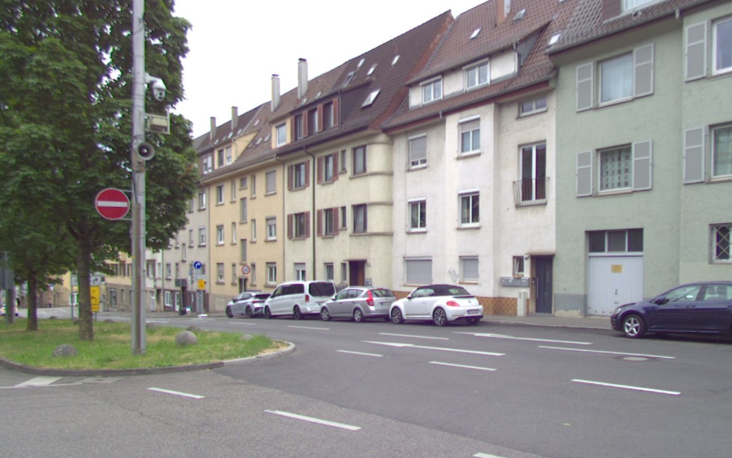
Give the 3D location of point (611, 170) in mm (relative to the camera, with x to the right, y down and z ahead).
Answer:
(8712, -1991, 20152)

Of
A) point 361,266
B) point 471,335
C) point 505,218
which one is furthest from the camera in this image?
point 361,266

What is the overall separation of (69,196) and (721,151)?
17.9m

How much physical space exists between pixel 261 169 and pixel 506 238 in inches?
835

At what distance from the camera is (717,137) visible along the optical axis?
16.8 m

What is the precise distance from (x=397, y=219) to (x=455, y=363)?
1851 cm

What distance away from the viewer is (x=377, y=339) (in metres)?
16.5

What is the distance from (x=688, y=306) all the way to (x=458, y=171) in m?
13.0

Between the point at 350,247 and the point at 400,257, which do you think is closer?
the point at 400,257

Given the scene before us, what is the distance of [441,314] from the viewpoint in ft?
66.7

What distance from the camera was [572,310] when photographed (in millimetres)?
20445

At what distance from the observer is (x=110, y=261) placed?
20283 mm

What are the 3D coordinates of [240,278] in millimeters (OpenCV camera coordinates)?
(-9143, 3558, 42438)

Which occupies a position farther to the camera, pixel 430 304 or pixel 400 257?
pixel 400 257

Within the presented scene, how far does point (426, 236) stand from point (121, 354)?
17286 millimetres

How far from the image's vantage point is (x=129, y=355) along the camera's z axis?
1203cm

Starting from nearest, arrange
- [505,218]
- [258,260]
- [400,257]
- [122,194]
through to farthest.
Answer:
[122,194]
[505,218]
[400,257]
[258,260]

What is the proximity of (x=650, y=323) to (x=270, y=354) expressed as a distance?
9.35m

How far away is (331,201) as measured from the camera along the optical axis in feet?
107

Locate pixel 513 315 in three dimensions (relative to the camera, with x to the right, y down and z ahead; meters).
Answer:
(5.96, 3.39, 22.75)

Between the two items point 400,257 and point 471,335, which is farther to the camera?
point 400,257

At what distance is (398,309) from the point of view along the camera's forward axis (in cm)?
2198

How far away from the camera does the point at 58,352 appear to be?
12988 mm
